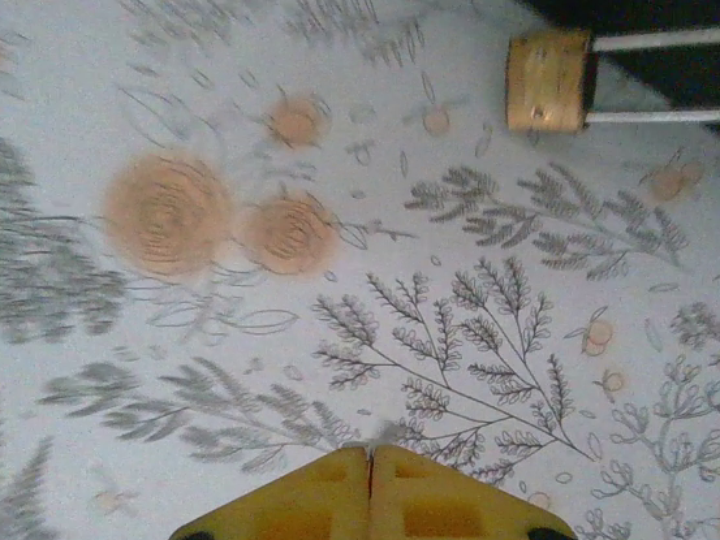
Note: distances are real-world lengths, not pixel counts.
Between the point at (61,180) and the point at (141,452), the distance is 97mm.
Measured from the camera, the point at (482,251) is 183mm away.
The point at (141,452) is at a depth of 177mm.
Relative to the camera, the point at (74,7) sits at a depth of 165mm.
